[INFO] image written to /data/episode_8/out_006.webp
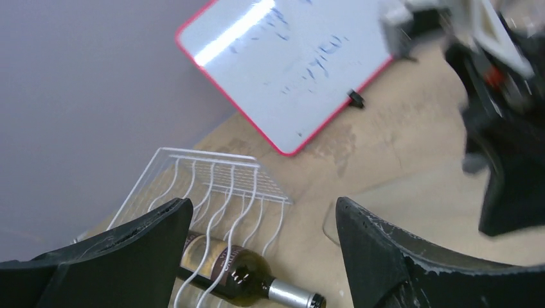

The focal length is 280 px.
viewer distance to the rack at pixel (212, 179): 46.3 centimetres
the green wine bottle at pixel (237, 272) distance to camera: 36.6 centimetres
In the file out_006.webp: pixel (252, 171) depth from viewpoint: 41.2 centimetres
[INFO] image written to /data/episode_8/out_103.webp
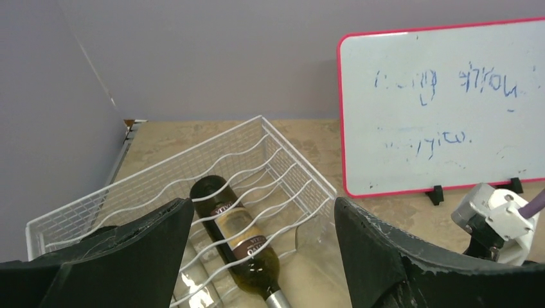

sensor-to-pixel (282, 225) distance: 51.1 centimetres
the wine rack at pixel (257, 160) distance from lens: 61.2 centimetres
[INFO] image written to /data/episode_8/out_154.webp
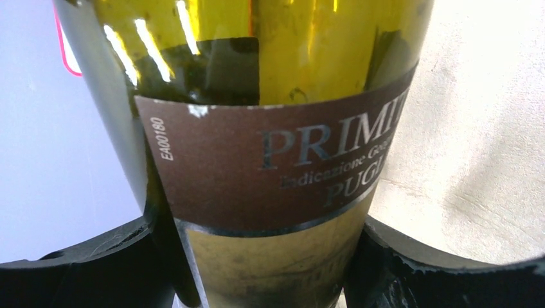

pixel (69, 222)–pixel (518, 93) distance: 72.0 centimetres
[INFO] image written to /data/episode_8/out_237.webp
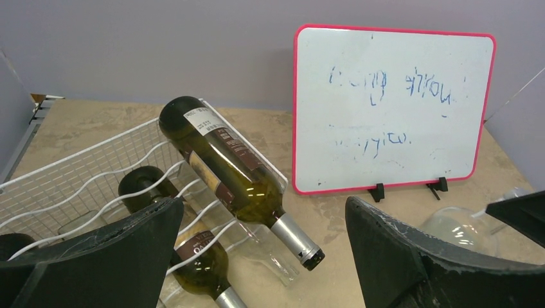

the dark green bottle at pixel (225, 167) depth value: 34.2 centimetres
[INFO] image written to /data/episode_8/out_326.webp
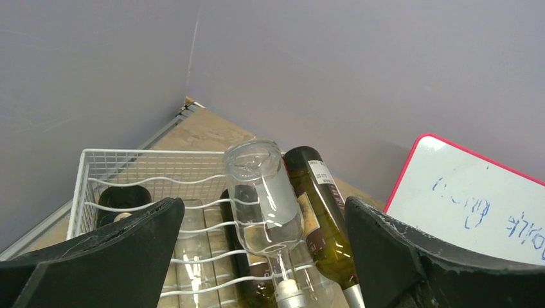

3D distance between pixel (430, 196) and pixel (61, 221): 64.3 centimetres
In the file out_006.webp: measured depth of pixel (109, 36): 48.7 centimetres
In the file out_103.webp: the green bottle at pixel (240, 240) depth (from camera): 41.2 centimetres
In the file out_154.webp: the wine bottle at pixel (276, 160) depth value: 5.5 centimetres
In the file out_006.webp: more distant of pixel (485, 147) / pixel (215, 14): pixel (215, 14)
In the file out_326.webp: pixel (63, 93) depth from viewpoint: 38.0 centimetres
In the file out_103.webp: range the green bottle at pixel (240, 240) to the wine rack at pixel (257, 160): 23.1 centimetres
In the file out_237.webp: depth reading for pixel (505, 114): 78.4 centimetres
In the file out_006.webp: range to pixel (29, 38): 43.5 centimetres
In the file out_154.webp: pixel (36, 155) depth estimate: 50.7 centimetres
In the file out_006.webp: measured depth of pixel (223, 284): 36.2 centimetres
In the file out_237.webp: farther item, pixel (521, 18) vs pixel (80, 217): pixel (521, 18)
